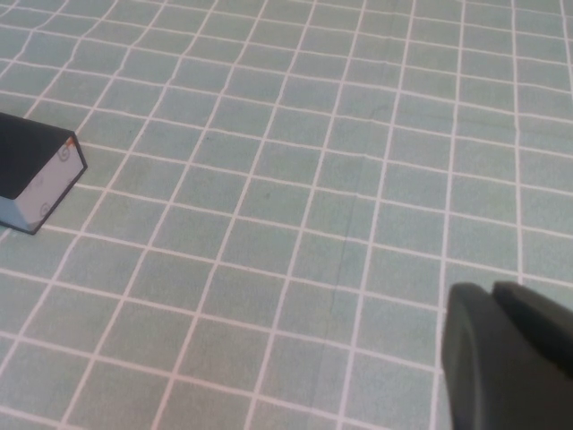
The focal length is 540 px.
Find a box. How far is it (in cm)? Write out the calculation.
Position in the image: (42, 161)
Opposite edges: (43, 124), (43, 222)
Size in pixels = 222 - 124 = 98 px
Real size ≈ 7.1 cm
Depth = focal length * real size / size in pixels = 540 * 7.1 / 98 = 39.1 cm
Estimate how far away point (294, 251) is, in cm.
37.3
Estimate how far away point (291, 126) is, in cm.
45.0
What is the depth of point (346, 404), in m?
0.31
